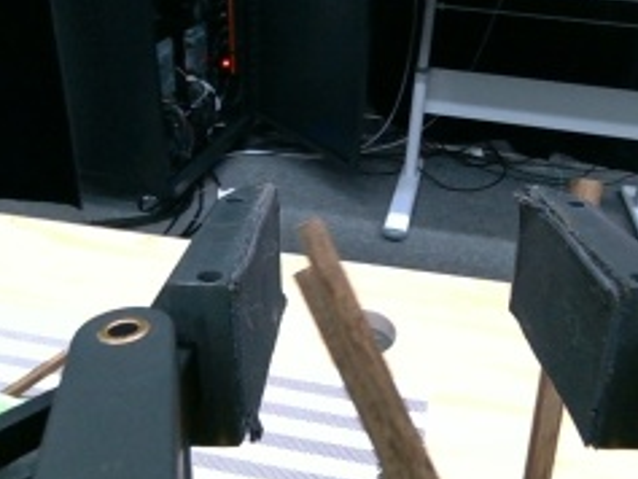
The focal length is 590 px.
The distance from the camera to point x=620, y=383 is 0.08 m.
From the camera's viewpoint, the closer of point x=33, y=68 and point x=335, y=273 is point x=335, y=273.
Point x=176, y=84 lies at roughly 1.74 m from the camera.
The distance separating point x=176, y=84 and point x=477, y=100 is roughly 0.90 m.
